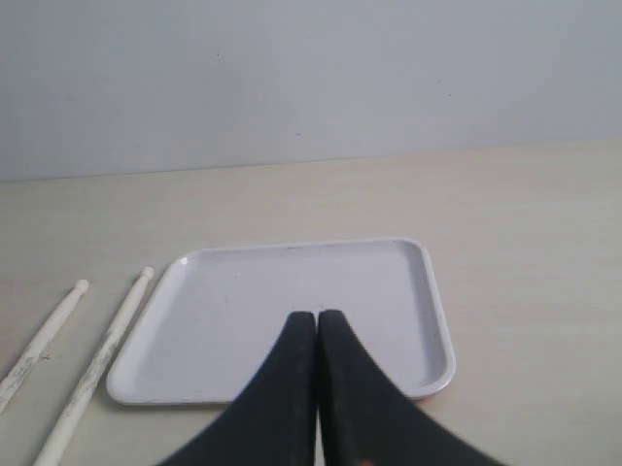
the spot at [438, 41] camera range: 60.2 cm
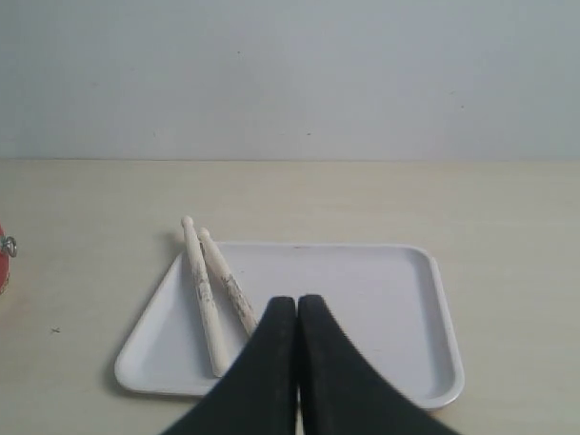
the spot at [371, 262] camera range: 47.8 cm
